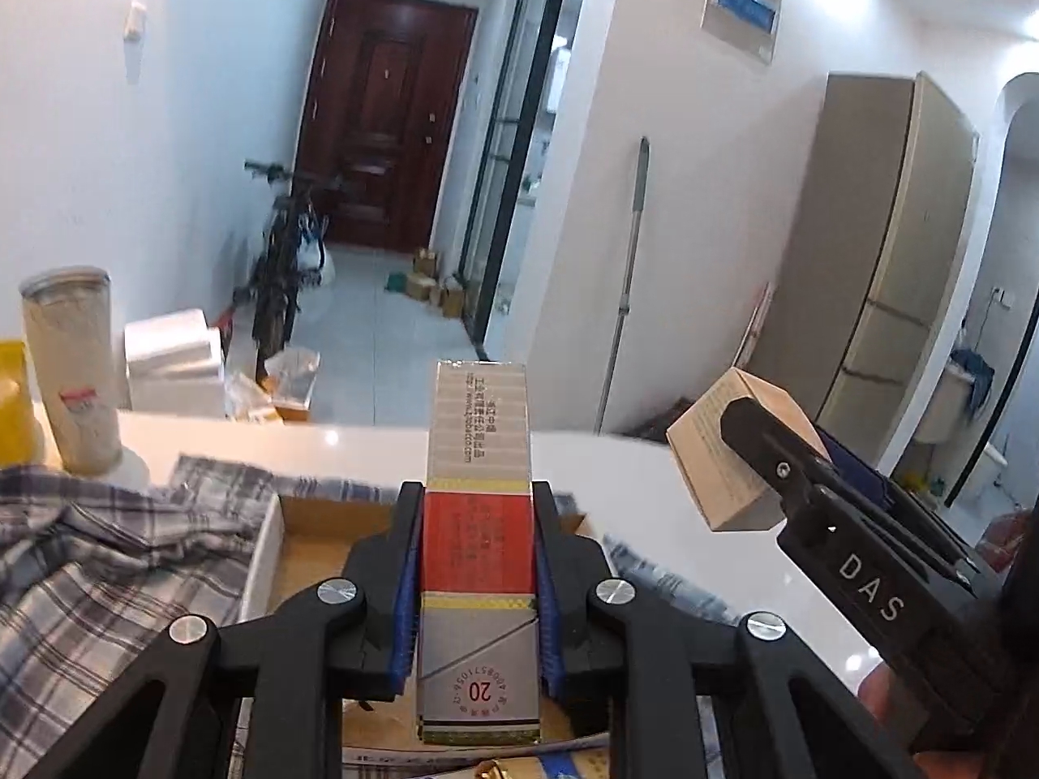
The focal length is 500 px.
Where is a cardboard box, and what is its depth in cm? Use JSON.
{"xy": [477, 664], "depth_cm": 8.3}
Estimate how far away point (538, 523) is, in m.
0.10
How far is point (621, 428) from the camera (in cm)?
183.2
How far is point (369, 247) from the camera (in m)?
4.04
